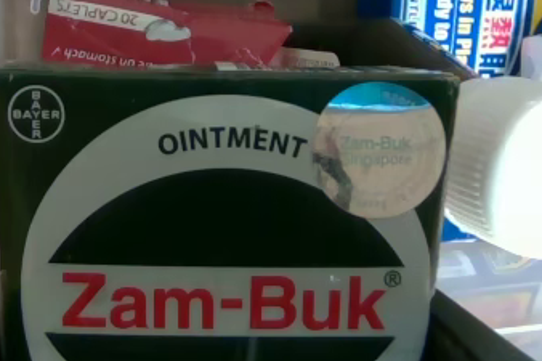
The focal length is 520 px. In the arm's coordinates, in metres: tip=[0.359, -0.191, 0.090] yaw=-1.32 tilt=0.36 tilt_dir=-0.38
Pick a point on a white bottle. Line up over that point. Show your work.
White bottle: pixel (541, 150)
Where the gripper would land: (195, 300)
Offset right in the picture ≈ 0.053 m
Offset up in the picture ≈ 0.031 m
Picture right, in the arm's axes = (cos(yaw), sin(yaw)) = (cos(-1.32), sin(-1.32)) = (0.248, -0.969)
Picture up, in the arm's axes = (-sin(yaw), cos(yaw)) = (0.969, 0.248)
Move = offset right * picture right + offset up * picture up = 0.053 * (0.248, -0.969) + 0.031 * (0.969, 0.248) = (0.043, -0.044) m
Target = tip + move = (0.359, -0.191) + (0.043, -0.044) = (0.402, -0.235) m
Length of the move = sqrt(0.043^2 + (-0.044)^2) = 0.062 m
Lined up already (within 0.02 m)? 0.062 >= 0.02, so no
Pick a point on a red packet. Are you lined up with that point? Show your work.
Red packet: pixel (113, 29)
Where the gripper would land: (195, 300)
Offset right in the picture ≈ -0.010 m
Offset up in the picture ≈ 0.048 m
Picture right, in the arm's axes = (cos(yaw), sin(yaw)) = (cos(-1.32), sin(-1.32)) = (0.248, -0.969)
Picture up, in the arm's axes = (-sin(yaw), cos(yaw)) = (0.969, 0.248)
Move = offset right * picture right + offset up * picture up = -0.010 * (0.248, -0.969) + 0.048 * (0.969, 0.248) = (0.044, 0.022) m
Target = tip + move = (0.359, -0.191) + (0.044, 0.022) = (0.403, -0.169) m
Length of the move = sqrt(0.044^2 + 0.022^2) = 0.049 m
Lined up (within 0.02 m)? 0.049 >= 0.02, so no
